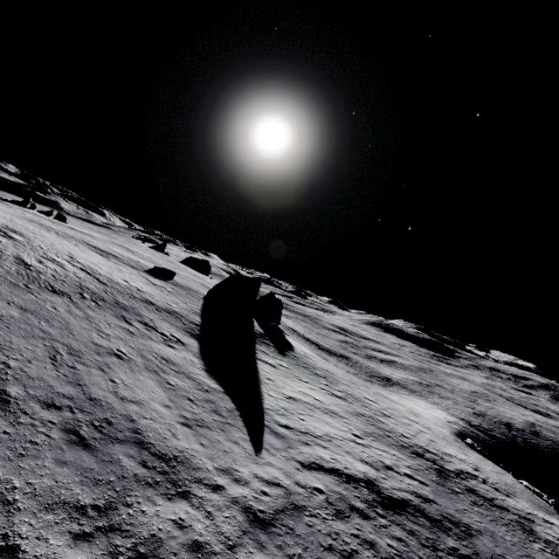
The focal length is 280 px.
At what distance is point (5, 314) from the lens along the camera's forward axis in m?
11.6

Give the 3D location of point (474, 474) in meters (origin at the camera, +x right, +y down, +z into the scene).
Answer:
(14.26, 14.26, 20.42)

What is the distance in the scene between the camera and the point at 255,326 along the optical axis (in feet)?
126

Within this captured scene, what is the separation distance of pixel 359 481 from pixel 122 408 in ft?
36.1

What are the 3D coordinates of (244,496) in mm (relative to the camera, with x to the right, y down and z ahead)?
(-1193, 7323, 9430)

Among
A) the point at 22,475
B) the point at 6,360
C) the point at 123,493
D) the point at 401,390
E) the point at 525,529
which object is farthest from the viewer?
the point at 401,390

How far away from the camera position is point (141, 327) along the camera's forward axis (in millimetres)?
18375

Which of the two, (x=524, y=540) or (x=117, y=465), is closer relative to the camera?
(x=117, y=465)

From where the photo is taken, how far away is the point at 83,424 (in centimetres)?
888

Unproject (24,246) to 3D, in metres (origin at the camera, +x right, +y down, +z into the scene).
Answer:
(-18.38, -2.36, 20.11)

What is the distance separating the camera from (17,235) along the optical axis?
72.0 feet

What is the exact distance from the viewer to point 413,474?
1617cm

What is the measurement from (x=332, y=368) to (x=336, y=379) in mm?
7466

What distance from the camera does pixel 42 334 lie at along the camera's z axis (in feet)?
38.6

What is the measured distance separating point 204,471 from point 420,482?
1292 centimetres

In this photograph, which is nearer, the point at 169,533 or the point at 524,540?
the point at 169,533

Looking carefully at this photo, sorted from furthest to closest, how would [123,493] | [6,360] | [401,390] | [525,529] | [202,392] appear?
1. [401,390]
2. [525,529]
3. [202,392]
4. [6,360]
5. [123,493]

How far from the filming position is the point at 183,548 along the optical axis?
695cm

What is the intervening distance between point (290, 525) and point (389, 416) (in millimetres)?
19416

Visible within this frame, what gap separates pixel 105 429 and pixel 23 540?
3590 mm

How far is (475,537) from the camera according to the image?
12875 millimetres

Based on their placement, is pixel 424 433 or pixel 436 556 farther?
pixel 424 433

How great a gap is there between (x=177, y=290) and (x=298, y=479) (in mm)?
28452
